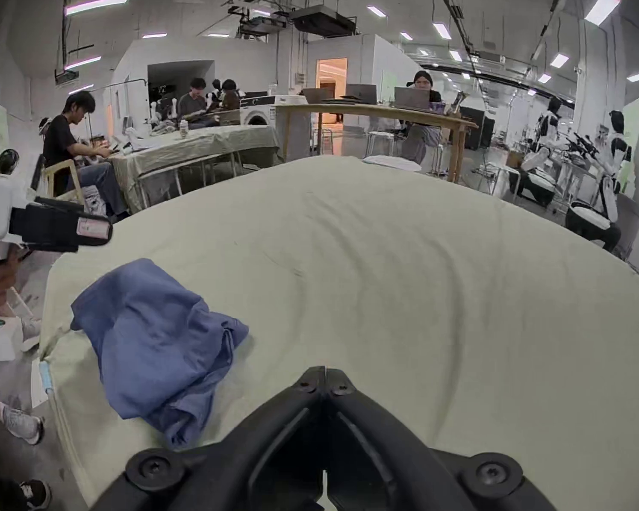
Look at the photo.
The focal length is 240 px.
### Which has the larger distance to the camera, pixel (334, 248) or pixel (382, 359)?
pixel (334, 248)

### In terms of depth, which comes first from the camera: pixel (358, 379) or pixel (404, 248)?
pixel (358, 379)

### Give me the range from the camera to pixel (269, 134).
roughly 1767 mm

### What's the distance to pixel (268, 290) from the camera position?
roughly 318 mm

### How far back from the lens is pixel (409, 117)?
roughly 1418 mm

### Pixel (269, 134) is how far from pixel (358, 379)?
roughly 1942 mm

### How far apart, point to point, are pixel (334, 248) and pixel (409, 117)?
roughly 1494 mm

